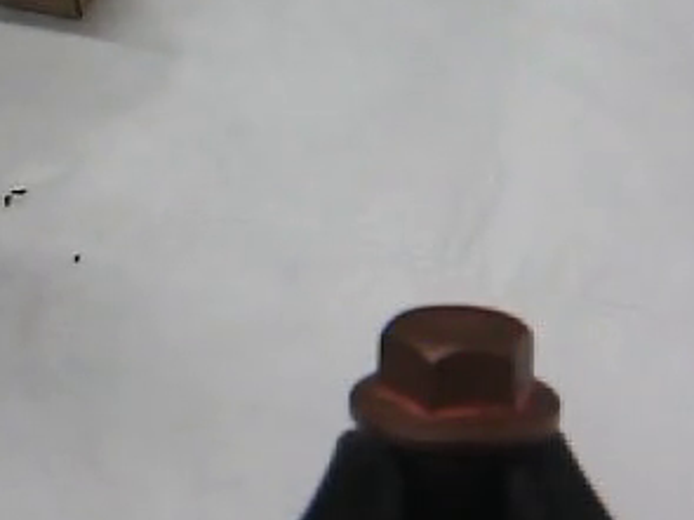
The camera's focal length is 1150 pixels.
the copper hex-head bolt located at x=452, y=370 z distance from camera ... 4.0 in
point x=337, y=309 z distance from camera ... 18.0 in
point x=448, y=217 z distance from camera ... 19.0 in
